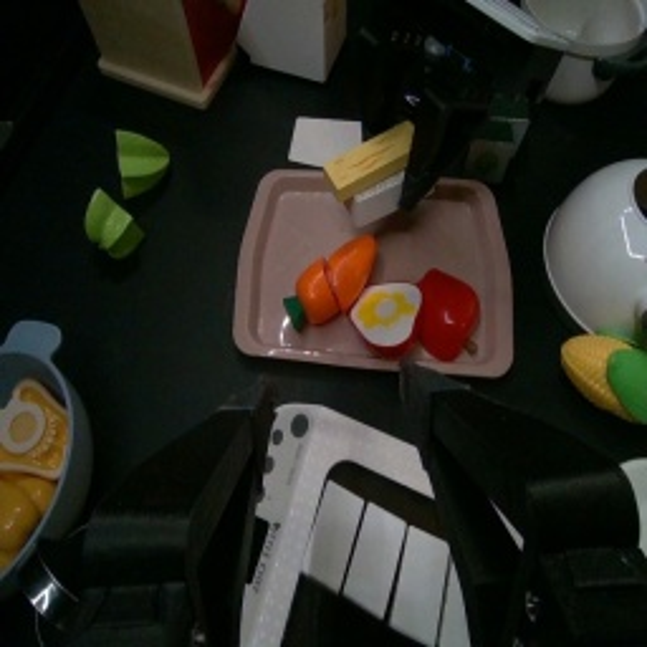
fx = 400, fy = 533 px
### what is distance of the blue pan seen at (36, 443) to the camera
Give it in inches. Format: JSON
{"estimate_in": 10.3}

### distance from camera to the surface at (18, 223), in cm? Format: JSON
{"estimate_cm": 37.6}

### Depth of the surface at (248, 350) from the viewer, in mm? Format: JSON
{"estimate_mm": 306}

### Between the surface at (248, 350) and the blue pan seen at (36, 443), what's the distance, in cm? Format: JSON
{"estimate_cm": 14.8}

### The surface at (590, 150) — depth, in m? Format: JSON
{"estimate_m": 0.376}

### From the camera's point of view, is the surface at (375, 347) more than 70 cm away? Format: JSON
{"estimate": false}

